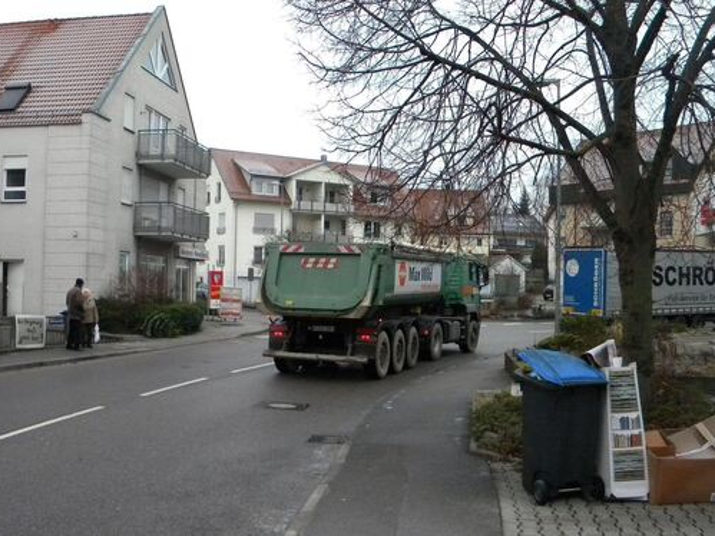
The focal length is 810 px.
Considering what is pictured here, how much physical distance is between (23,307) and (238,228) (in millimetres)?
39712

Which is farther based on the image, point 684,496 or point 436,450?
point 436,450

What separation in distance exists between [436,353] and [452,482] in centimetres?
1301

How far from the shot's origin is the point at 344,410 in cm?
1169

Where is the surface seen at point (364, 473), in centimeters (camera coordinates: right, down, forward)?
(7, 190, 751)

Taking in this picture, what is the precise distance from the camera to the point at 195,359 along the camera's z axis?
19402mm

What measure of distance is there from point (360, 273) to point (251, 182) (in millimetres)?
54521

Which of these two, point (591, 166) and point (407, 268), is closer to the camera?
point (591, 166)

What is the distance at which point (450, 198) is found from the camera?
848 centimetres

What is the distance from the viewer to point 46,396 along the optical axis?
12.1 m

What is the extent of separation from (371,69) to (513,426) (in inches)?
157

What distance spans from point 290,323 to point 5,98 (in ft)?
61.7

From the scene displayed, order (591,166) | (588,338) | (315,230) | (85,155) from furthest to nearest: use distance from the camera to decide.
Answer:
(315,230) > (85,155) > (588,338) > (591,166)

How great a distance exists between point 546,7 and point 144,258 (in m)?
25.4

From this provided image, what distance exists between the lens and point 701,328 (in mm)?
29086

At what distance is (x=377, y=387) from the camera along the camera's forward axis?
1441cm

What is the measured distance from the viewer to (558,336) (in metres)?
16.0

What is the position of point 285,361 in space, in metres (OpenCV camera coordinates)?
(-1.42, 1.86, 16.04)

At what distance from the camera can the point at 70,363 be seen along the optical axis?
17641 millimetres

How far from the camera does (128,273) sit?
1126 inches

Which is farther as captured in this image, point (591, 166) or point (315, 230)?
point (315, 230)

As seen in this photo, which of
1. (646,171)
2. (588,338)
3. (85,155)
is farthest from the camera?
(85,155)

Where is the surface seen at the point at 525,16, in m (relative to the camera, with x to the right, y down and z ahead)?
(1.68, -2.52, 8.20)
